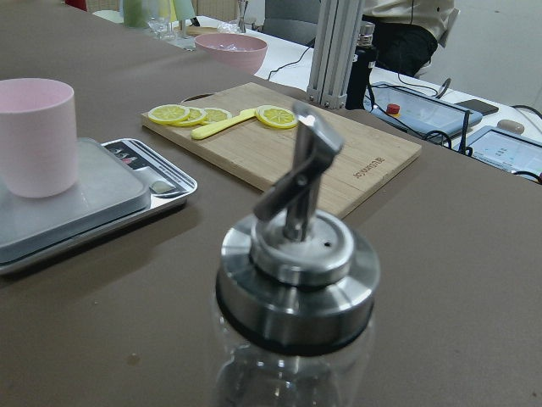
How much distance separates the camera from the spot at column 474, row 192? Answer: The camera is 49.6cm from the spot at column 474, row 192.
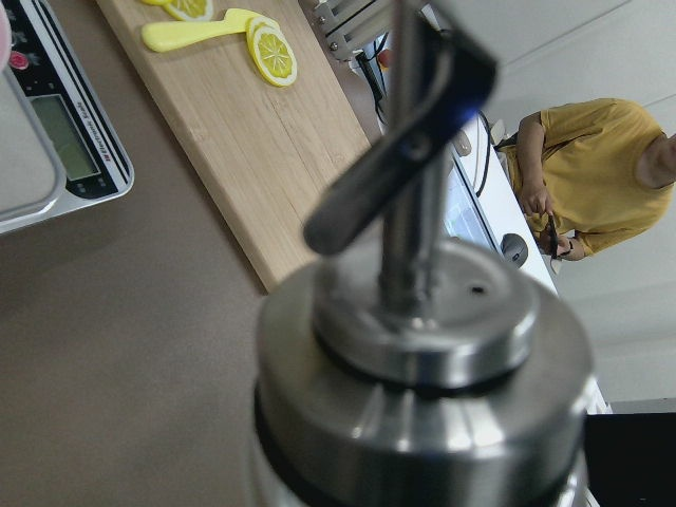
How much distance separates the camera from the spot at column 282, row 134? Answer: The camera is 46.1cm from the spot at column 282, row 134.
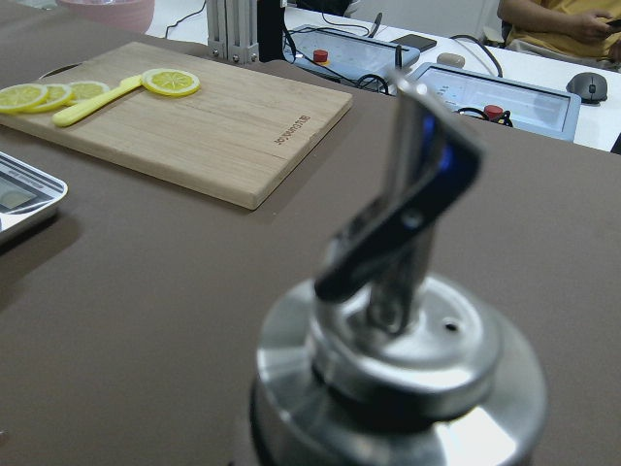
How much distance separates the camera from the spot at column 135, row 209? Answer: The camera is 37.0cm from the spot at column 135, row 209.
